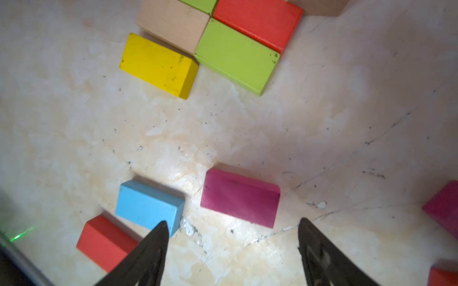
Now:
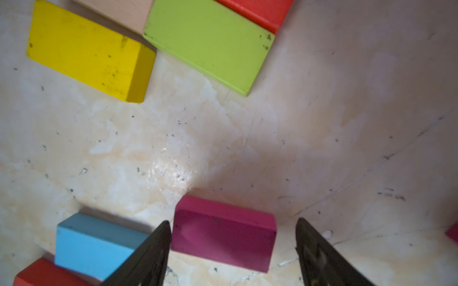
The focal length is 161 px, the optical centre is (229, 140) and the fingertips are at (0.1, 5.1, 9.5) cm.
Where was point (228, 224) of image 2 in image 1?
[244, 187]
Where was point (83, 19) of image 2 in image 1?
[157, 45]
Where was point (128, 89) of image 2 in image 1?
[181, 88]
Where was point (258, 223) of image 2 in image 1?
[267, 187]
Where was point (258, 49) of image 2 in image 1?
[268, 63]
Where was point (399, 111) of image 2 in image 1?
[375, 108]
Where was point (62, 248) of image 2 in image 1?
[122, 202]
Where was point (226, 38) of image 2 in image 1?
[247, 56]
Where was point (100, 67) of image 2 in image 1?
[164, 74]
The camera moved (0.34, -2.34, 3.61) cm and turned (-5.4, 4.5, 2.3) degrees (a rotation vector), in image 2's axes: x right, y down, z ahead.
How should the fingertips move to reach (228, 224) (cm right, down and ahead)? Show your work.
Same point in image 1: (244, 187)
Lens distortion: small
Corrected for the turn = (244, 187) rotated by (5.4, -4.5, -2.3) degrees = (233, 170)
Disparity in y = 170 - 224 = -54 px
Pixels from centre = 170 - 140 = 30 px
Depth = (focal length * move down - pixels from centre * move ahead) / disparity = (161 * (-2.34) - 30 * 3.61) / (-54) = (-376.74 - 108.3) / (-54) = -485.04 / (-54) = 9.0 cm
Right of the camera: about -0.1 cm
Down from the camera: about 4.4 cm
From the fingertips = (right, down, depth) - fingertips = (-0.1, 4.4, 9.0) - (0.1, 5.1, 9.5) = (-0.2, -0.7, -0.5) cm
Between the fingers? yes
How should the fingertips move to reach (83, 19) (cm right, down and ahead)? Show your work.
Same point in image 1: (157, 45)
Lens distortion: small
Corrected for the turn = (157, 45) rotated by (5.4, -4.5, -2.3) degrees = (131, 22)
Disparity in x = 131 - 83 = 48 px
Pixels from centre = 131 - 229 = -98 px
Depth = (focal length * move right - pixels from centre * move ahead) / disparity = (161 * 0.34 - (-98) * 3.61) / 48 = (54.74 - (-353.78)) / 48 = 408.52 / 48 = 8.5 cm
Right of the camera: about -7.8 cm
Down from the camera: about -6.0 cm
From the fingertips = (right, down, depth) - fingertips = (-7.8, -6.0, 8.5) - (0.1, 5.1, 9.5) = (-7.9, -11.1, -1.0) cm
Between the fingers? no
